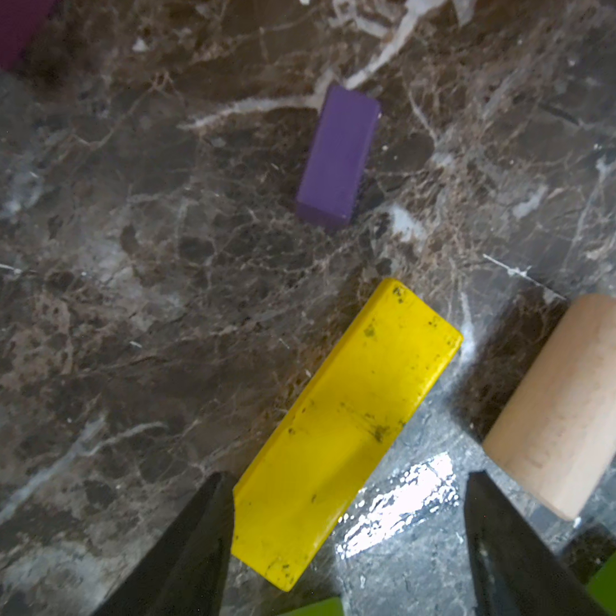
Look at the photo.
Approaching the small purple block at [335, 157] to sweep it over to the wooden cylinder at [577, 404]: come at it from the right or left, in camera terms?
left

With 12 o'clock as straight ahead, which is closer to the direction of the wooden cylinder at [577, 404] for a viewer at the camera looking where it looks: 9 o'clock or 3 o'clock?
3 o'clock

